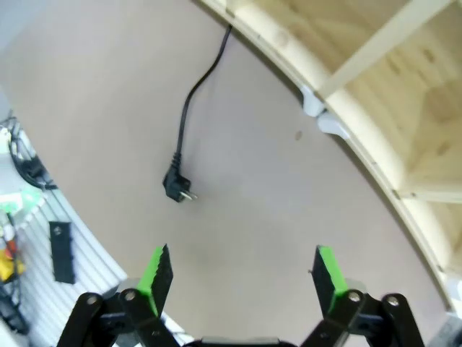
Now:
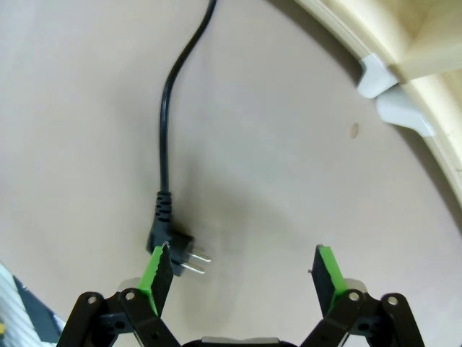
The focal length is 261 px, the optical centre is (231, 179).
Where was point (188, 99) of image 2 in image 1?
[198, 107]
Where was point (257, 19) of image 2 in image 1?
[243, 66]
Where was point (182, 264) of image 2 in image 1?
[180, 192]
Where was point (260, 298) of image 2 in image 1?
[226, 234]
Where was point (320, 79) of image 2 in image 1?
[277, 103]
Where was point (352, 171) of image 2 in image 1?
[294, 160]
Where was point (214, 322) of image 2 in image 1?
[193, 247]
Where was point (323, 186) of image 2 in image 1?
[273, 166]
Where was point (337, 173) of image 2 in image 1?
[283, 160]
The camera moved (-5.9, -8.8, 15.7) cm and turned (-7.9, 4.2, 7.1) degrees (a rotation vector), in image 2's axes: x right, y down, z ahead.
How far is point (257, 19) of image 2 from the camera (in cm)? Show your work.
In image 1: (243, 66)
Lens distortion: too large to triangulate
Estimated depth ≈ 21.7 cm
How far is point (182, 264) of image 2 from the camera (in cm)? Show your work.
In image 1: (180, 192)
Lens distortion: small
Without the rotation = (180, 192) rotated by (7.9, -4.2, -7.1) degrees = (160, 163)
Shift in y = 163 − 264 = -101 px
Pixels from centre = 163 − 179 = -16 px
Depth = (focal length × move down − pixels from centre × move ahead) / shift = (261 × (-8.8) − (-16) × 15.7) / (-101) = (-2296.8 − (-251.2)) / (-101) = -2045.6 / (-101) = 20.3 cm
